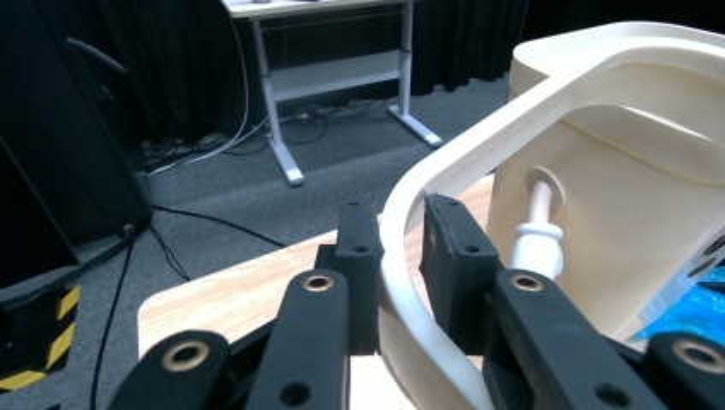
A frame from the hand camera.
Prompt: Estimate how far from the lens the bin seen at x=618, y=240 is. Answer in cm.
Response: 23 cm

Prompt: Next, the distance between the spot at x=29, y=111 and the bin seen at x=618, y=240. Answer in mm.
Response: 1387 mm

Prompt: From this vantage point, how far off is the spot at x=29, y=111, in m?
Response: 1.03 m

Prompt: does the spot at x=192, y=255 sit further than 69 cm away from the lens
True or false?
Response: true

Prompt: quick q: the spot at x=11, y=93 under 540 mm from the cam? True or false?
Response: false

